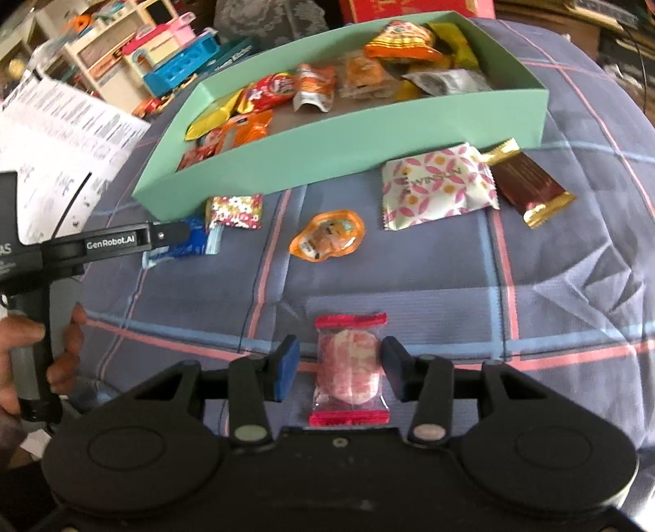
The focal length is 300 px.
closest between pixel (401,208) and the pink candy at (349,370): pink candy at (349,370)
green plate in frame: no
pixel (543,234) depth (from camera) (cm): 16.7
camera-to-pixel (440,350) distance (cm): 15.7
